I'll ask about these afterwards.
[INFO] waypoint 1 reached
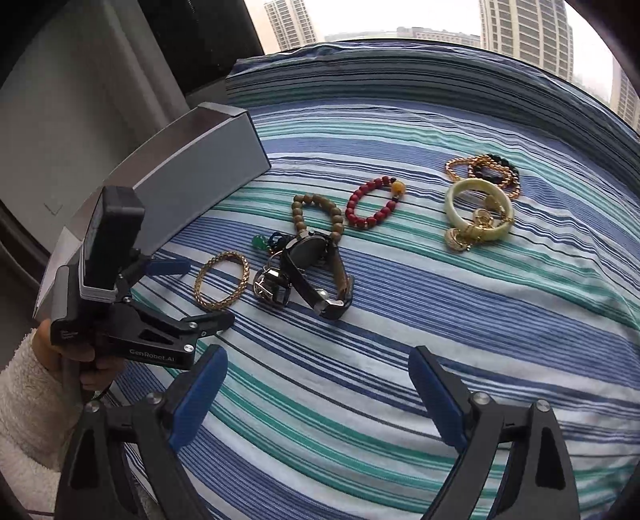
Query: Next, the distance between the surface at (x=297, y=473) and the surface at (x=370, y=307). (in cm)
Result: Roughly 14.7 cm.
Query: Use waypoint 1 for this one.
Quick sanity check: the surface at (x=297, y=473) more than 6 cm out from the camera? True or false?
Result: True.
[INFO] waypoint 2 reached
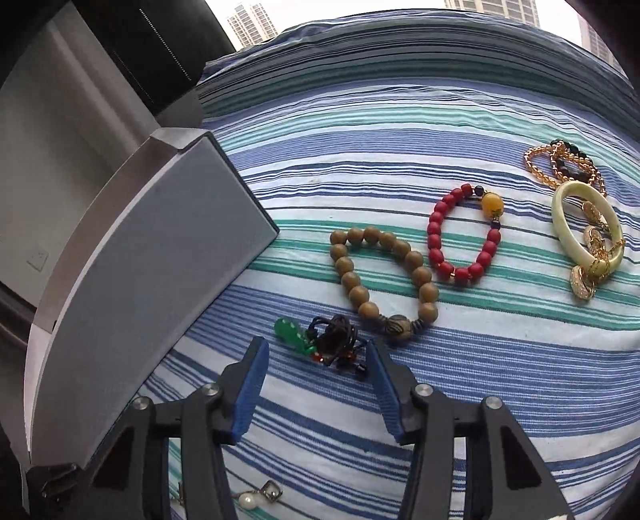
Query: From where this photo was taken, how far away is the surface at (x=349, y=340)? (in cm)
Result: Roughly 12.4 cm.
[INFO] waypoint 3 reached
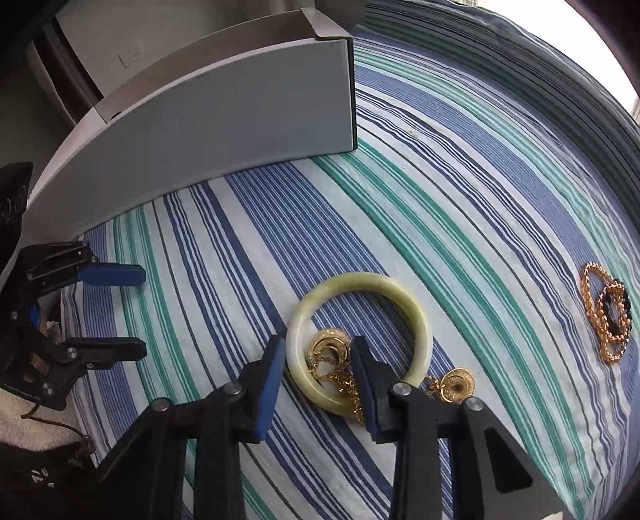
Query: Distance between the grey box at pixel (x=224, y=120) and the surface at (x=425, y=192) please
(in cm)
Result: Roughly 15.8 cm.
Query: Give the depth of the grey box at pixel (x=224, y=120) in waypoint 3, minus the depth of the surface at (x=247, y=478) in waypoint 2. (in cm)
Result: 3.2 cm.
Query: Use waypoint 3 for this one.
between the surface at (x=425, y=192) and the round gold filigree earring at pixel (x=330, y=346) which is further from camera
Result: The surface at (x=425, y=192).
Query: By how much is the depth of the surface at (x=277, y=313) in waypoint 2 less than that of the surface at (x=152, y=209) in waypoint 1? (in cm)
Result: 10.4 cm.
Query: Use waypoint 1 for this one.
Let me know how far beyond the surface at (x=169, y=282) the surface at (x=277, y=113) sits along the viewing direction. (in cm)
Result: Roughly 24.4 cm.
